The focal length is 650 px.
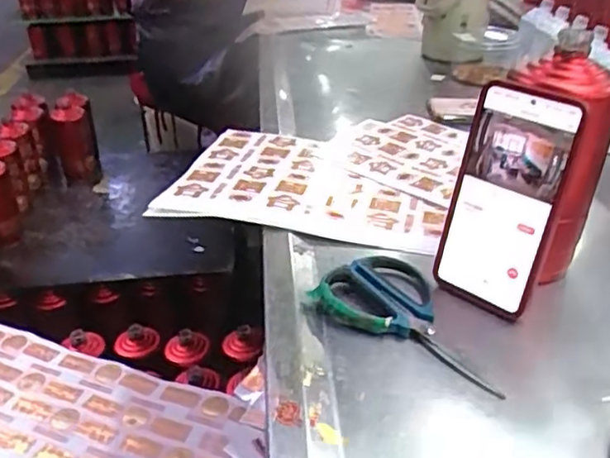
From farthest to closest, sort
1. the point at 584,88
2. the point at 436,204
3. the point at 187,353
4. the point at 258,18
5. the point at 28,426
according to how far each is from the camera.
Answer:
the point at 258,18, the point at 187,353, the point at 28,426, the point at 436,204, the point at 584,88

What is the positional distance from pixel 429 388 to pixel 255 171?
1.148 feet

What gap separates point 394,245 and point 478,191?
0.124 m

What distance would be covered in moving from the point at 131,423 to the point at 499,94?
704 mm

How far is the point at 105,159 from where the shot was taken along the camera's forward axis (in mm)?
1688

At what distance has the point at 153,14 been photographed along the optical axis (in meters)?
1.532

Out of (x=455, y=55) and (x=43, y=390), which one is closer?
(x=43, y=390)

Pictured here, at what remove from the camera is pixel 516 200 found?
482 millimetres

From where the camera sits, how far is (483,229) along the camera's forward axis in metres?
0.505

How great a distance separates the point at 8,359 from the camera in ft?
3.440

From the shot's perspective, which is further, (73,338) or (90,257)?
(90,257)

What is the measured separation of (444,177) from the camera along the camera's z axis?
2.449 ft

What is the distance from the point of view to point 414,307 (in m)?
0.501

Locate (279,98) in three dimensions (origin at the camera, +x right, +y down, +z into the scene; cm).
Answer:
(-3.9, -20.2, 100.3)

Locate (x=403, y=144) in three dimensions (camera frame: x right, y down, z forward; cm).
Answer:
(12.4, -10.6, 80.9)

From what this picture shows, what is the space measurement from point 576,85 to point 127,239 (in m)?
1.076

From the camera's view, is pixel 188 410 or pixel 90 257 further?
pixel 90 257

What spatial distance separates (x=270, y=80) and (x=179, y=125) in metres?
0.951

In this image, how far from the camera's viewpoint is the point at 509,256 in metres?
0.495

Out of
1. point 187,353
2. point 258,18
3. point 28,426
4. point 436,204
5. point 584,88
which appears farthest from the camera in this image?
point 258,18

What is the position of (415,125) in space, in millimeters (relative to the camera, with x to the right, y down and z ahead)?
(150, -141, 880)

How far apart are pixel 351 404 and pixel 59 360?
30.07 inches

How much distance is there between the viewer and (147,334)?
44.79 inches
